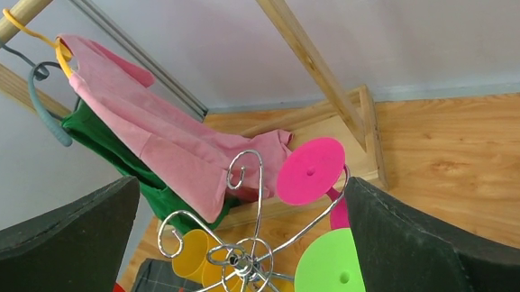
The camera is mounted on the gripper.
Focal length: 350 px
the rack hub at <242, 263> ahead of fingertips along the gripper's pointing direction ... 0.036 m
